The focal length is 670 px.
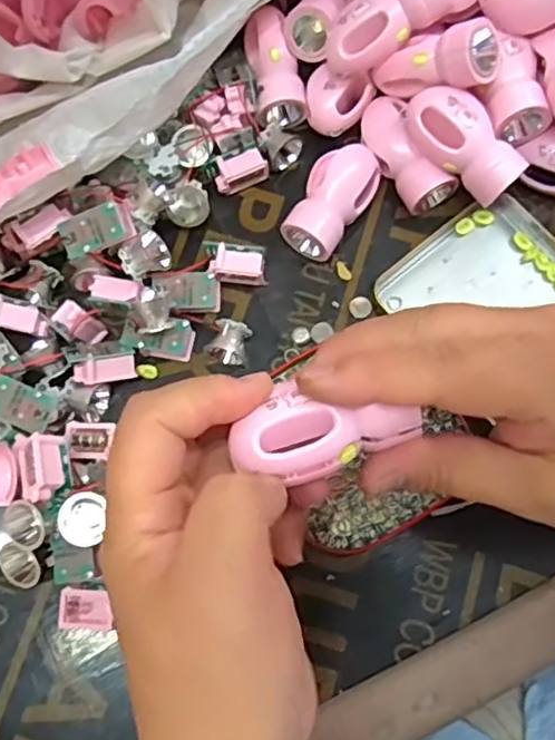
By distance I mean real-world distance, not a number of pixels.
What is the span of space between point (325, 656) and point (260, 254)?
20.1 centimetres

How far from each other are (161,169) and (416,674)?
0.28 m

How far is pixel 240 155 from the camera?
366 millimetres

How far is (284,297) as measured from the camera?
0.36m

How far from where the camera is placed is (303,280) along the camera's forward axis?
366 mm

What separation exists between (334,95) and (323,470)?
0.23 meters

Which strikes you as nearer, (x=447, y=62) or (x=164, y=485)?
(x=164, y=485)

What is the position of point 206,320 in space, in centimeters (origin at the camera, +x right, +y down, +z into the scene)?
(-3.8, -2.7, 36.0)

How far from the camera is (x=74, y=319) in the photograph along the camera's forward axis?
33.5 cm

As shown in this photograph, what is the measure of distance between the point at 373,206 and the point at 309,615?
0.22 meters

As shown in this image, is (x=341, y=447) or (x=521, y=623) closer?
(x=341, y=447)

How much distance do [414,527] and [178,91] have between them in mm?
248

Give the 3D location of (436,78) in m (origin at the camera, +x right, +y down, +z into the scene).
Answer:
(0.081, -0.149, 0.336)

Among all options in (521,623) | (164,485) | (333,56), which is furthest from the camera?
(333,56)

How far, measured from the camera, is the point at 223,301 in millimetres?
364

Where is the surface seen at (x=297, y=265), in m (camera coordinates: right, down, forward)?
(0.011, -0.058, 0.368)

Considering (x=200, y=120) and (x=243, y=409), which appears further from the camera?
(x=200, y=120)

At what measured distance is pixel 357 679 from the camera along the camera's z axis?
31.7 centimetres

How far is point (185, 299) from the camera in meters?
0.35

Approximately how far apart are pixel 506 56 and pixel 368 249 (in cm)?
12.0

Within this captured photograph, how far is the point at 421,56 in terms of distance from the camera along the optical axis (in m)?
0.34

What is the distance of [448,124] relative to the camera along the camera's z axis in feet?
1.08

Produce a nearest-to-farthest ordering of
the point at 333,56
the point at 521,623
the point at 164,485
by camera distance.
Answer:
the point at 164,485 → the point at 521,623 → the point at 333,56
